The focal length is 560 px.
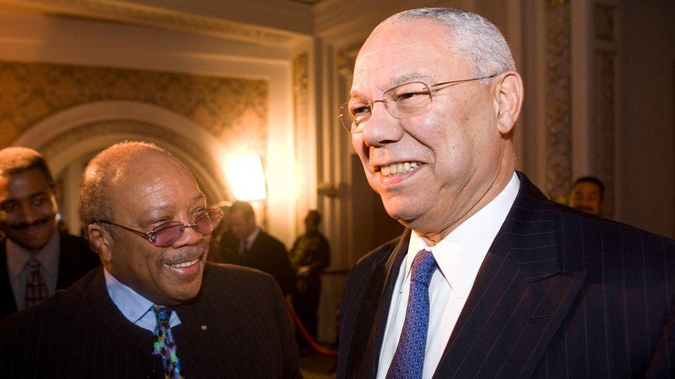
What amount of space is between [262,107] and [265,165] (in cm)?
81

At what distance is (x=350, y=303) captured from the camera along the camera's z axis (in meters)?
1.49

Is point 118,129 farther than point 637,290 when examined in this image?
Yes

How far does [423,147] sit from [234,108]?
22.2ft

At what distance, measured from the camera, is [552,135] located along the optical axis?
467cm

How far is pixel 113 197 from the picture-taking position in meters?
1.63

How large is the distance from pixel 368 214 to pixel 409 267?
17.6 ft

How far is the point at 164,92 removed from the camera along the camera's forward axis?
719cm

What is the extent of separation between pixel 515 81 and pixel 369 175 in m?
0.37

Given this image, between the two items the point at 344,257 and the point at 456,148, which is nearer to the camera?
the point at 456,148

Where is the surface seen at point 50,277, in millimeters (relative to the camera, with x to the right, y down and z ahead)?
(-1272, 393, 2490)

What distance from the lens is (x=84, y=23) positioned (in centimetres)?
667

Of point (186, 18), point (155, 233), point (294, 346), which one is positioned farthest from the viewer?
point (186, 18)

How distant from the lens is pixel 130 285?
1684 mm

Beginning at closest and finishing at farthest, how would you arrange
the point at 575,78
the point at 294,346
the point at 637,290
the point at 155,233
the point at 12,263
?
1. the point at 637,290
2. the point at 155,233
3. the point at 294,346
4. the point at 12,263
5. the point at 575,78

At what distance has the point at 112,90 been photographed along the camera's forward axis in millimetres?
6867

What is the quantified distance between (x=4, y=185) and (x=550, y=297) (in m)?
2.27

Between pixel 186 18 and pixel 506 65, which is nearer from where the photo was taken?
pixel 506 65

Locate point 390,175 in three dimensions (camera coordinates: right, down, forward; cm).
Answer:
(11, -3, 118)

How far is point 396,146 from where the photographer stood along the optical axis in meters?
1.15

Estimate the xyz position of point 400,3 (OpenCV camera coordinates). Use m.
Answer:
(0.67, -1.97, 5.91)

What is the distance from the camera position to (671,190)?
4.64 meters

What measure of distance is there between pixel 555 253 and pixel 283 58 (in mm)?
7150
